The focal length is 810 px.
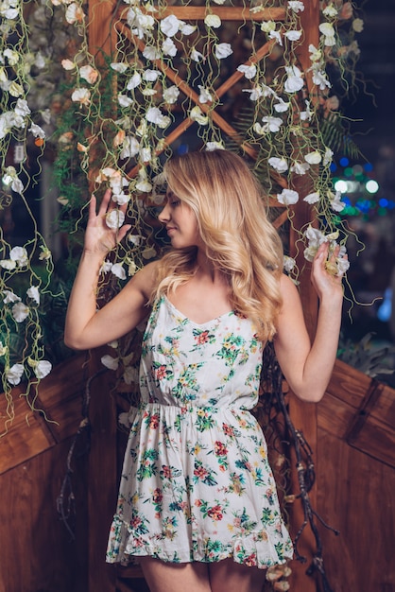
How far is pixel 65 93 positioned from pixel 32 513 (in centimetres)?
127

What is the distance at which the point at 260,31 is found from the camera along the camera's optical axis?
7.83ft

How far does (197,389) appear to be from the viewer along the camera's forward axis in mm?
1894

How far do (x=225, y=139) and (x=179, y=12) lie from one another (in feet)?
1.50

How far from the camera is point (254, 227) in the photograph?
195 cm

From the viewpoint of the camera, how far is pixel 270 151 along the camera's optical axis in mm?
2197

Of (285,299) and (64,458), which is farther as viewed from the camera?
(64,458)

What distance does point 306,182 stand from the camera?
230 centimetres

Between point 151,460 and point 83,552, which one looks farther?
point 83,552

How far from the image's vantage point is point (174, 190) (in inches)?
75.9

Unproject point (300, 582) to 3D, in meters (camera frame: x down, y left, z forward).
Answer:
(0.86, -0.31, 2.43)

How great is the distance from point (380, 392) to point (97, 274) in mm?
937

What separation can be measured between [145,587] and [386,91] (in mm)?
8932

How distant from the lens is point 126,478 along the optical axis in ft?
6.59

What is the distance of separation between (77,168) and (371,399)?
112 cm

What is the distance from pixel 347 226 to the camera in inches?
84.4

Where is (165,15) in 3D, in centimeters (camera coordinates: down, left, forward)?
(-79, 9, 226)

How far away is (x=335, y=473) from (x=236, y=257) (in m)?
0.91

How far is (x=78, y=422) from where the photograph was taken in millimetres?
2494

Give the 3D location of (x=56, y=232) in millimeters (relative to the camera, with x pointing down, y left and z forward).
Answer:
(-187, 414, 2359)
